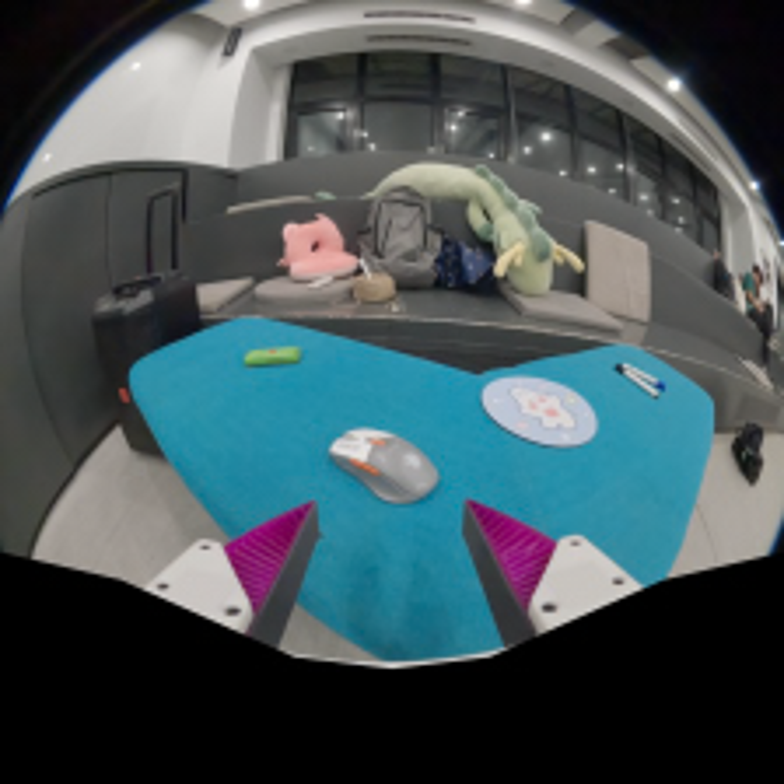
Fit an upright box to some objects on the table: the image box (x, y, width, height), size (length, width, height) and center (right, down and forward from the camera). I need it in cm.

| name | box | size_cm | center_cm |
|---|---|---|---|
| gray computer mouse | [329, 427, 112, 77] | [11.6, 5.3, 3.4] | [-0.9, 8.0, 32.2] |

